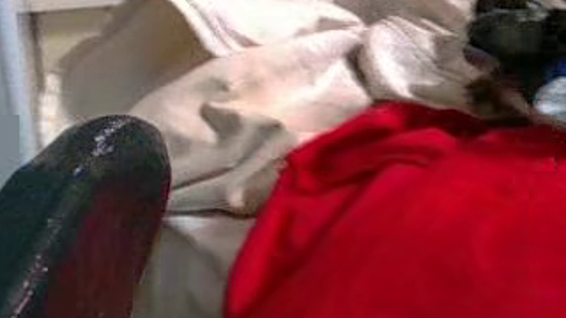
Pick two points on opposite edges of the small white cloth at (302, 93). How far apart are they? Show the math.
True span ~ 23.4 cm
Edges: (43, 116), (471, 79)
Span in the image = sqrt((471 - 43)**2 + (116 - 79)**2) = 430 px
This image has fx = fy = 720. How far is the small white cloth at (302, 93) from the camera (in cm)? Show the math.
Distance = focal length * true span / span in the image = 720 * 23.4 / 430 = 39.2 cm
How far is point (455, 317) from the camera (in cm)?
24.0
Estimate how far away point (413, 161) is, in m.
0.31
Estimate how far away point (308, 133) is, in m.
0.34
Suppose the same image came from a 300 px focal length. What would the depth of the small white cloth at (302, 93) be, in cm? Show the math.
Distance = focal length * true span / span in the image = 300 * 23.4 / 430 = 16.3 cm
